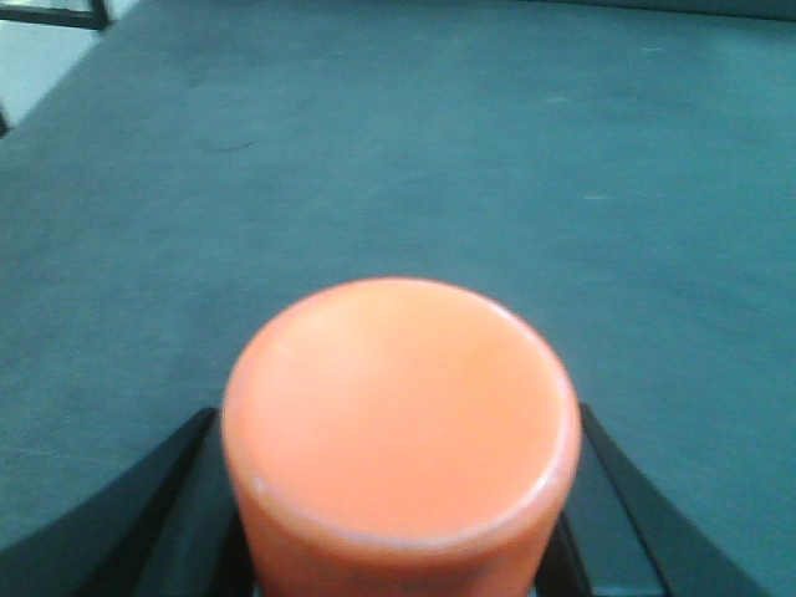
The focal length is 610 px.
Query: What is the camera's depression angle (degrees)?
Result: About 48 deg.
